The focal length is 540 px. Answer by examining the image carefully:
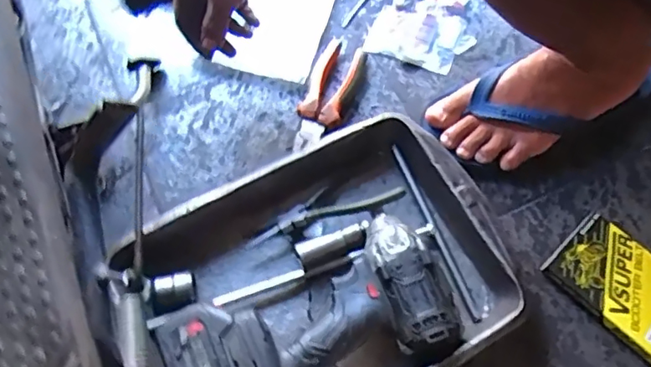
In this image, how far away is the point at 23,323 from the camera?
20.5 centimetres

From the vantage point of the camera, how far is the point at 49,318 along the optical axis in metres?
0.207

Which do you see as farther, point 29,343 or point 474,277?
point 474,277

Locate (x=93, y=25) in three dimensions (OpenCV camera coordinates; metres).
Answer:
(-0.296, -0.201, 0.683)

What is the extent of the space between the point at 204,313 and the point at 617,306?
0.374 meters

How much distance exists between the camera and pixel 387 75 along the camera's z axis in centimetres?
63.4

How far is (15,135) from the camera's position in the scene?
22.3 cm

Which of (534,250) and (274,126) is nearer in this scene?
(534,250)

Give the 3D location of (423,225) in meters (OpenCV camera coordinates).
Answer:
(0.101, 0.043, 0.550)

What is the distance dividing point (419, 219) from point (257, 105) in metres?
0.229

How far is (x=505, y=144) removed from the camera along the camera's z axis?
0.559m

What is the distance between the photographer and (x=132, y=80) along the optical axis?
638 millimetres

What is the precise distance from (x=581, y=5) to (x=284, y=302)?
359mm

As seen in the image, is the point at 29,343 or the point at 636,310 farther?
the point at 636,310

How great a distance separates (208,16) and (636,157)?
1.544 feet

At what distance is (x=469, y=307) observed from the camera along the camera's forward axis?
515 mm

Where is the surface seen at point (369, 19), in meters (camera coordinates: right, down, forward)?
(0.055, -0.203, 0.665)

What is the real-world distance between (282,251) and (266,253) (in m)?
0.016

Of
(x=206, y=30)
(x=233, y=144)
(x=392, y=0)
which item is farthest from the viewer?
(x=392, y=0)

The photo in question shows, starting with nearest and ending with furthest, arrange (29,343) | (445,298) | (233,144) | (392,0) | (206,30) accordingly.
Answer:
(29,343) → (445,298) → (206,30) → (233,144) → (392,0)

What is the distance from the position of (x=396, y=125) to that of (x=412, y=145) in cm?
2.9

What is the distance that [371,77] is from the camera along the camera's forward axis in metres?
0.635

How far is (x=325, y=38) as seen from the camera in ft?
2.153
